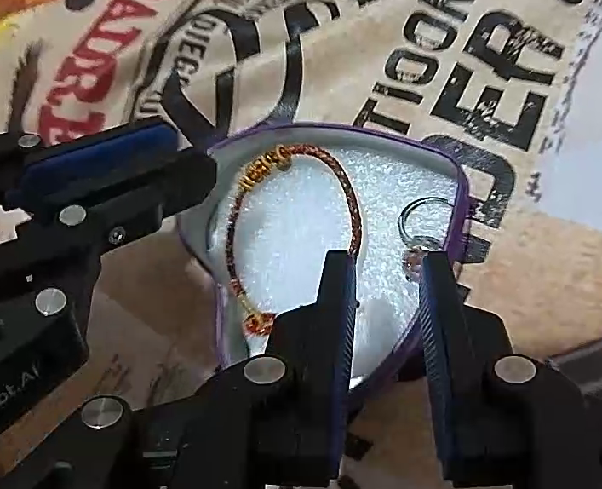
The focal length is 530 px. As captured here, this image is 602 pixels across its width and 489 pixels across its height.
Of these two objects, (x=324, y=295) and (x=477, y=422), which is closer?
(x=477, y=422)

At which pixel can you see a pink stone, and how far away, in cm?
(419,218), 16.9 cm

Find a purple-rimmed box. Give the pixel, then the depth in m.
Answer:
(457, 184), 0.166 m

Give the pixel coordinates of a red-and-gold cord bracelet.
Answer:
(349, 186)

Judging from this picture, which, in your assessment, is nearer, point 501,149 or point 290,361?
point 290,361

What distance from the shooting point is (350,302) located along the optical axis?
10.3 centimetres

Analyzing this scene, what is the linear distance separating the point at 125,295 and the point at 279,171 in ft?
0.292

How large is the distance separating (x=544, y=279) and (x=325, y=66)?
4.82 inches

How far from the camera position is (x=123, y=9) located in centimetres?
24.7

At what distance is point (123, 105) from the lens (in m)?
0.234

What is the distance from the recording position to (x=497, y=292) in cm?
17.4

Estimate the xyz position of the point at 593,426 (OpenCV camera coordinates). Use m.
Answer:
(0.040, 0.028, 0.063)

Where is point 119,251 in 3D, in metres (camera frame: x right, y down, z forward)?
(-0.081, 0.006, 0.225)

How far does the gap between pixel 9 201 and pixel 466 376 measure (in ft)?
0.408

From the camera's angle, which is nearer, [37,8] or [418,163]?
[418,163]

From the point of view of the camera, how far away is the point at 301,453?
72 mm

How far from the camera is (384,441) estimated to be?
160mm

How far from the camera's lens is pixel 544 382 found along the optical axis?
7.3 cm

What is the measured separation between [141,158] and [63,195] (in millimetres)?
25

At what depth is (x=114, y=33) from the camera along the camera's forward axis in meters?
0.240
